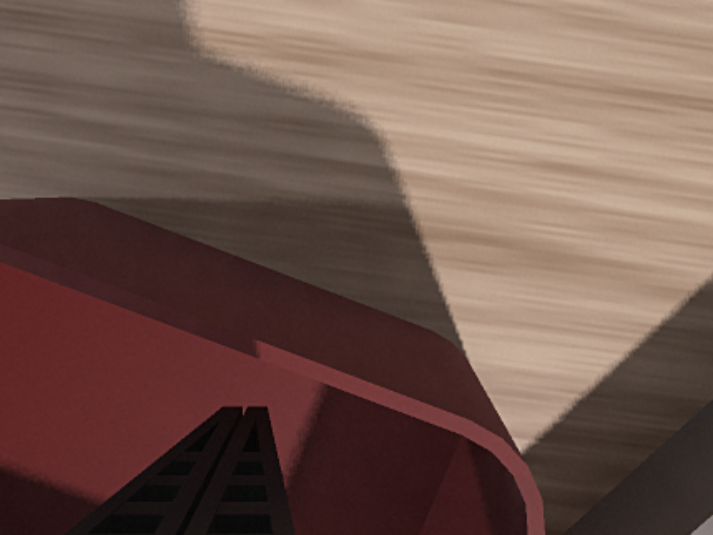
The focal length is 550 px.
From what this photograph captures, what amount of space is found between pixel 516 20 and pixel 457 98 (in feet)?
0.072

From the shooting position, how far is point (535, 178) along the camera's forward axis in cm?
12.9

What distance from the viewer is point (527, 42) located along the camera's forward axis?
4.89 inches

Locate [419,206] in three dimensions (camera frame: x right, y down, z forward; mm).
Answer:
(15, -15, 130)

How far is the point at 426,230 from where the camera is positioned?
0.131 meters

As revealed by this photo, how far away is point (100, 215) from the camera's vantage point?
12.1 cm

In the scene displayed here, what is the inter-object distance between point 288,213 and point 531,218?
0.058 meters

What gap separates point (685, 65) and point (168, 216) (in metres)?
0.127

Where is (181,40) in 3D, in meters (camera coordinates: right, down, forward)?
(-0.041, -0.053, 0.126)

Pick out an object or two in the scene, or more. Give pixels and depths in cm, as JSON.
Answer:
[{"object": "bin", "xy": [138, 386], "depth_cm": 13.6}]

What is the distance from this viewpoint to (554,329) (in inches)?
5.28

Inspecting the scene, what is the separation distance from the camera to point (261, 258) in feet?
0.437

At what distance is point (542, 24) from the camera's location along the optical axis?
12.4 cm

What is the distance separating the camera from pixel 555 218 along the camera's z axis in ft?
0.427

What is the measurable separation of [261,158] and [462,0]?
5.9 cm
